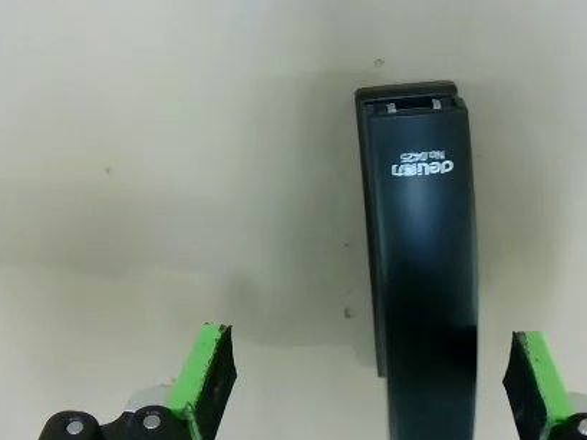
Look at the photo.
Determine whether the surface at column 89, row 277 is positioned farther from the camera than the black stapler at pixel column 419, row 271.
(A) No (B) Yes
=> B
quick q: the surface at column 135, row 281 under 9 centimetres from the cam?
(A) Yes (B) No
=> B
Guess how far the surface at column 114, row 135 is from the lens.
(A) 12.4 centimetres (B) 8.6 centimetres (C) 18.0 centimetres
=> C
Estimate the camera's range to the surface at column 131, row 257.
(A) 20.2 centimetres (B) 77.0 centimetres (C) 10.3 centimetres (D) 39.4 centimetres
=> A
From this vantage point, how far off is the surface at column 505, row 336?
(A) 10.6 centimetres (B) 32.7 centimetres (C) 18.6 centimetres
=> C
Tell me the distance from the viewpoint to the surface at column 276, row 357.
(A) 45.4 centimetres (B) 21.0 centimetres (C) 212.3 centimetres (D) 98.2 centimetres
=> B
